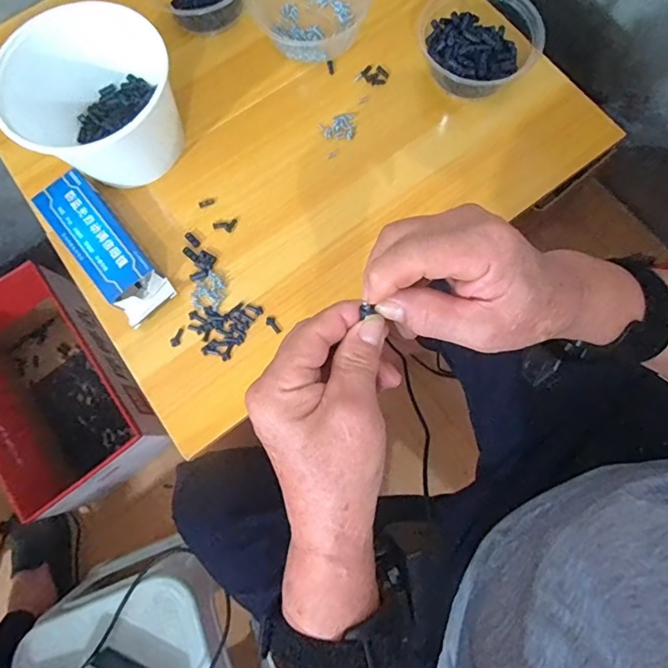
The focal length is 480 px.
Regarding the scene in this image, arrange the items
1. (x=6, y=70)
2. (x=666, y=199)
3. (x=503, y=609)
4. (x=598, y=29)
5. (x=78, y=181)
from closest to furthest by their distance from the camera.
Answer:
(x=503, y=609), (x=6, y=70), (x=78, y=181), (x=598, y=29), (x=666, y=199)

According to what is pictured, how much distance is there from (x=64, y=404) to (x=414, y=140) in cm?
87.7

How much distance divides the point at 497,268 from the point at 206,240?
0.37 m

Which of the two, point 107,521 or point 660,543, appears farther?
point 107,521

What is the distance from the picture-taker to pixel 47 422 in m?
1.00

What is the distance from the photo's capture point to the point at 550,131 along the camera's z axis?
53.4cm

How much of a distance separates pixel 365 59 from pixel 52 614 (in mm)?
874

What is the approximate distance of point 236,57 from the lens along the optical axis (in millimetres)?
583

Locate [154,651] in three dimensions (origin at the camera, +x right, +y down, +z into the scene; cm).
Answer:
(-23.7, 41.9, 69.9)

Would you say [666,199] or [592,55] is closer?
[592,55]

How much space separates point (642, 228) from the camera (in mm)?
1008

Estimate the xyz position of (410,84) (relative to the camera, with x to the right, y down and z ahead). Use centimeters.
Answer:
(9.2, -29.5, 54.3)

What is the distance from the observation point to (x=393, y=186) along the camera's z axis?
0.53 m

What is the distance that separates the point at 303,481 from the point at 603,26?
943 mm

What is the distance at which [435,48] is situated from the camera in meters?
0.49

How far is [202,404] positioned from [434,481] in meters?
0.61

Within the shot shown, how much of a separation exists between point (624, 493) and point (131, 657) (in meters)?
0.67

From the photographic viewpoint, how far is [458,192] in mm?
529

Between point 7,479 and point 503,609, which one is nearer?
point 503,609

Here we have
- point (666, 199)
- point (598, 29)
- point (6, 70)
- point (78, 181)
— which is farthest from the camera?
point (666, 199)

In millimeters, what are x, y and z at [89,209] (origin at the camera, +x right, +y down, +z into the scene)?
(-255, -133, 511)

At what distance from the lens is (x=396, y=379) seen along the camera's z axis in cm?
28.0

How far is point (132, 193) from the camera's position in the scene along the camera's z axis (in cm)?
55.4
